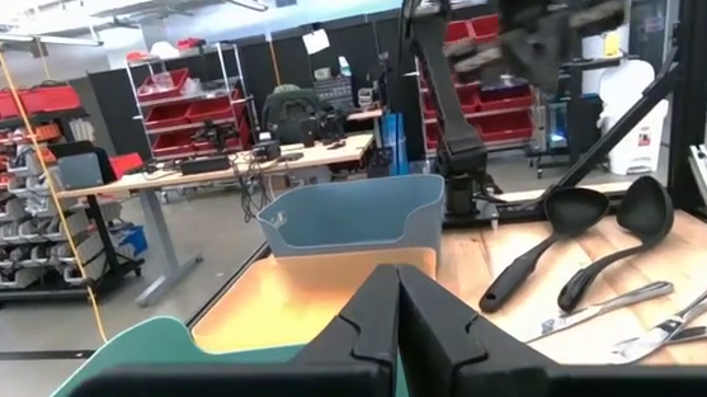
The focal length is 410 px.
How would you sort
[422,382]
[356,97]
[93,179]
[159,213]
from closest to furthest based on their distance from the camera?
[422,382], [93,179], [159,213], [356,97]

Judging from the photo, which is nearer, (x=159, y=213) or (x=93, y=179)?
(x=93, y=179)

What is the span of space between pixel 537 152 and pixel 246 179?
2.73 m

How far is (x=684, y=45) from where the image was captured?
60.5 cm

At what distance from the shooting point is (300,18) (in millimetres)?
4513

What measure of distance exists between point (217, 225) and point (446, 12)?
350.8 centimetres

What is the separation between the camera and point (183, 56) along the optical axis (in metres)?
4.56

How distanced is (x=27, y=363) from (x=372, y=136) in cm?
222.2

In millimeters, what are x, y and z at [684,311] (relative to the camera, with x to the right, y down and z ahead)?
(353, 120, 424)

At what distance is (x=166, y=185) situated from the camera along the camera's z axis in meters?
2.19

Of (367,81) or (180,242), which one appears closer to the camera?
(180,242)

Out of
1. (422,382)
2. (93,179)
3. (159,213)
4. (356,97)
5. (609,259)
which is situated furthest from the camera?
(356,97)

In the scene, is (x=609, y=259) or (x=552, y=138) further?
(x=552, y=138)

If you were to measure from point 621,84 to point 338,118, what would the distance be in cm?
238.6

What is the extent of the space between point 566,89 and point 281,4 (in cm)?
303.6

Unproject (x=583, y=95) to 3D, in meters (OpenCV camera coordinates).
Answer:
(1.969, -0.880, 3.504)

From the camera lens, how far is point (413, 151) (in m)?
4.23

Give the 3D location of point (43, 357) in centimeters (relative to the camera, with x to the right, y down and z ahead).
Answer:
(-163.9, 84.0, 214.1)

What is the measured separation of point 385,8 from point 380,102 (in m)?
1.06

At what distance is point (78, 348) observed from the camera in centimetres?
217.1

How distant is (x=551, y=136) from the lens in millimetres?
3724

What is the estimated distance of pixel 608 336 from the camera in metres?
0.41

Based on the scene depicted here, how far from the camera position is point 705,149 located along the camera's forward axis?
635 millimetres
